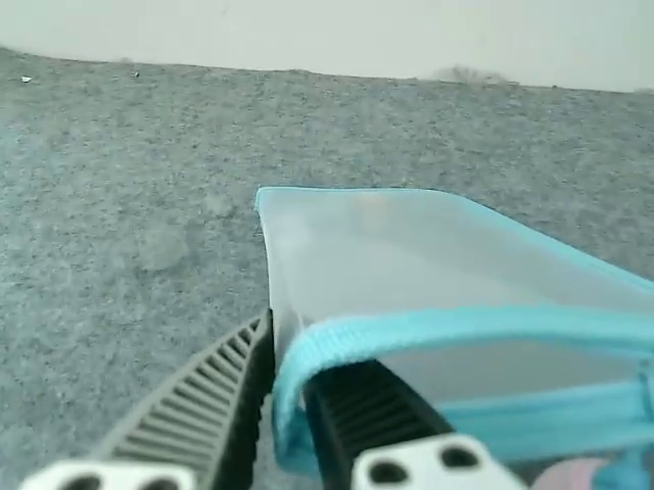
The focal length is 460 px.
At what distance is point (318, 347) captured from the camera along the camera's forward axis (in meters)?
0.10

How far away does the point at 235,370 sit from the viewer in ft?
0.33

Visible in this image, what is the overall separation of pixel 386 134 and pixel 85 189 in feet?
0.74

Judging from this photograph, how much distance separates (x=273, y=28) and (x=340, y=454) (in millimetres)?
408

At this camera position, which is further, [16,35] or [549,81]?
[16,35]

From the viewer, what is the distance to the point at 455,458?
76 mm

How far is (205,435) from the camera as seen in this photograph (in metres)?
0.08

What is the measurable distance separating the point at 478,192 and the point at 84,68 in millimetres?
392

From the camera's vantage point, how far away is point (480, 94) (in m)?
0.41

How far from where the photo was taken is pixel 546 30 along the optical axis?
0.38 metres

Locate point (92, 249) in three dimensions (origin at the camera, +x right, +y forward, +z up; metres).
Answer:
(-0.143, 0.285, -0.002)

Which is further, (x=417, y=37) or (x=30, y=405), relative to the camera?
(x=417, y=37)

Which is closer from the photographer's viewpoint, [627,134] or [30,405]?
[30,405]

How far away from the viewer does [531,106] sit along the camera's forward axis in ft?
1.29

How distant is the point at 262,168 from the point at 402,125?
0.401ft

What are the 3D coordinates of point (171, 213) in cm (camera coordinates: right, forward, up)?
(-10.2, 30.7, 2.1)

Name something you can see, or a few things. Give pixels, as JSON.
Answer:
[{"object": "pouch", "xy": [429, 265]}]

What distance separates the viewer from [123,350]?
0.24 metres
